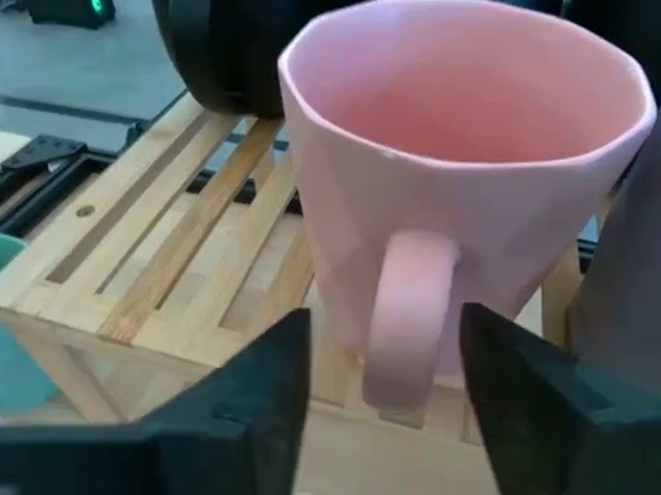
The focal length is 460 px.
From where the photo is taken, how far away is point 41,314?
174 mm

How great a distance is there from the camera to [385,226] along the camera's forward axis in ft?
0.307

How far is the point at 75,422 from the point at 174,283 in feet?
0.657

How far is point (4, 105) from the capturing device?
7.441ft

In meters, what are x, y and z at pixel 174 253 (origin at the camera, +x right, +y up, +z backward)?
(-0.065, -0.003, -0.193)

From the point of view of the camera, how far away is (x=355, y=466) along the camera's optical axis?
0.291 m

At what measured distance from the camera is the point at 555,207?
0.290ft

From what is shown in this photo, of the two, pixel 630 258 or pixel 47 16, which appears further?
pixel 47 16

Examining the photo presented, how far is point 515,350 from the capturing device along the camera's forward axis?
0.252ft

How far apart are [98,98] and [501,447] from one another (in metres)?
2.625

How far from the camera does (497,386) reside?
0.270 feet

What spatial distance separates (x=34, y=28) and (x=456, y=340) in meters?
3.625

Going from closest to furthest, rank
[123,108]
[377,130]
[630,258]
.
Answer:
[630,258]
[377,130]
[123,108]

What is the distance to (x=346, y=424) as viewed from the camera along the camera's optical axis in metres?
0.152

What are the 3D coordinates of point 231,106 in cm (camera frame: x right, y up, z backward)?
(-5.3, 7.5, -24.5)

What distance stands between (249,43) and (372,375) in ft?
0.604

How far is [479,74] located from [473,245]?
0.070 metres

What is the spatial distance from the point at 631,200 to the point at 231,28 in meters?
0.180

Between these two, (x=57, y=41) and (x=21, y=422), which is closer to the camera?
(x=21, y=422)

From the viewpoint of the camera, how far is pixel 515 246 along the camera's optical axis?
3.73 inches

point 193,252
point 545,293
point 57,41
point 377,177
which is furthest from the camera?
point 57,41

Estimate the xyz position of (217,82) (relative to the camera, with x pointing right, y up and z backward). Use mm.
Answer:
(-57, 83, -230)

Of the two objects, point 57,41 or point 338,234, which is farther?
point 57,41
